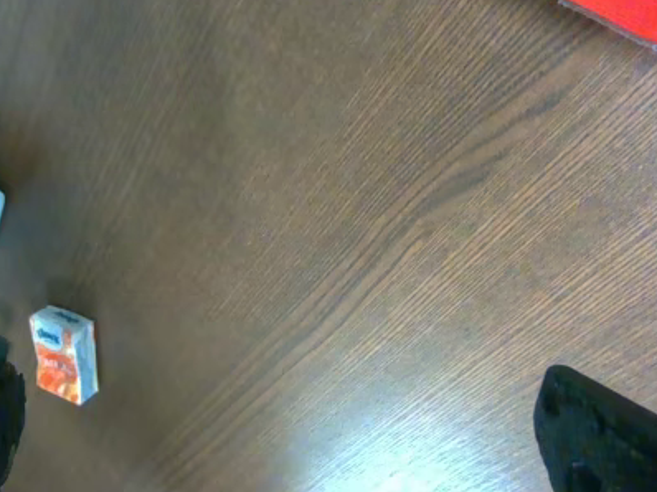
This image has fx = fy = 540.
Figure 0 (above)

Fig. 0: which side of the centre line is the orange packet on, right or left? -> left
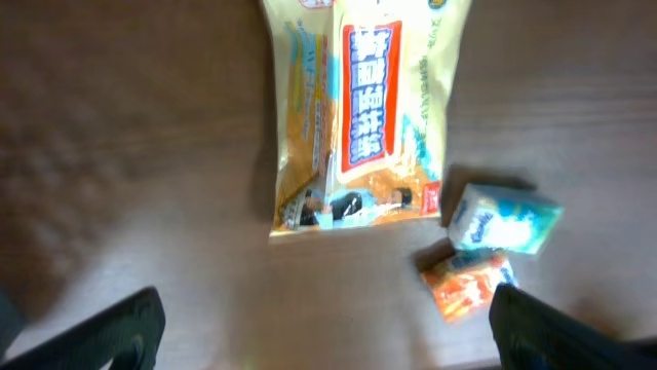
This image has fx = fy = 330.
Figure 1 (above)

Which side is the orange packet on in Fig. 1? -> right
